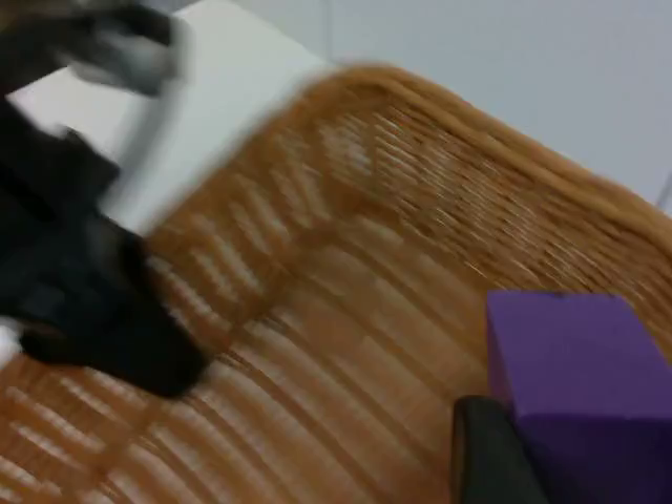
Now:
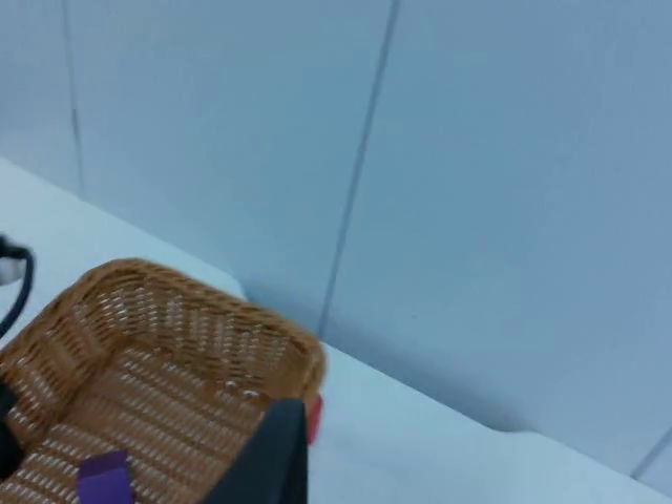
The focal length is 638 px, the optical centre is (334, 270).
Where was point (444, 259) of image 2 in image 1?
out of view
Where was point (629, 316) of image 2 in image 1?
out of view
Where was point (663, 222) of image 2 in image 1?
out of view
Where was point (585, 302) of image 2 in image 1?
out of view
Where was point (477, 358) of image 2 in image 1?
out of view
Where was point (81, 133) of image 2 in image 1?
out of view
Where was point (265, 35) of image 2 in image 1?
out of view
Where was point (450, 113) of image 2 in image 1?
out of view
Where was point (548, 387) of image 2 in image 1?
out of view
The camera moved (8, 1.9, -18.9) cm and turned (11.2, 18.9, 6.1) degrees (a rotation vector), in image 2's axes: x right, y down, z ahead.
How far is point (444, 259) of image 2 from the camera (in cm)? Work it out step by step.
In image 1: out of view, so can't triangulate
Estimated depth ≈ 64.4 cm
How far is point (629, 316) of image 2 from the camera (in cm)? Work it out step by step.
In image 1: out of view, so can't triangulate
Estimated depth ≈ 58.0 cm
